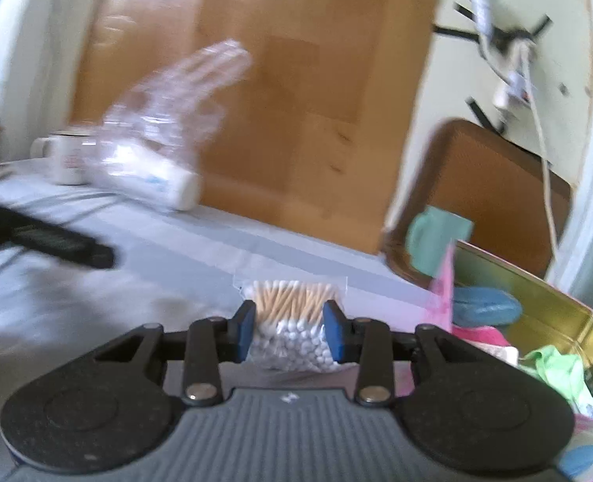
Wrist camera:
<question>Along the viewing direction, how far away is the surface at (258, 276)?</question>
<answer>It's about 11.9 inches away.</answer>
<question>how far away is the surface at (454, 81) from the surface at (121, 279)</question>
<answer>22.3 inches</answer>
<question>what is distance of the surface at (368, 13) to the camera</question>
<answer>15.0 inches from the camera.</answer>
<question>How far is the surface at (464, 176) from me, looking through this camera?</question>
<answer>Around 17.1 inches.</answer>
<question>Would you say the surface at (454, 81) or the surface at (121, 279) is farther from the camera?</question>
<answer>The surface at (454, 81) lies farther out.</answer>
<question>From the camera, how far is the surface at (387, 42)?</question>
<answer>It's about 15.7 inches away.</answer>
<question>For this image, determine the depth of the surface at (485, 119).</question>
<answer>About 16.4 inches.</answer>
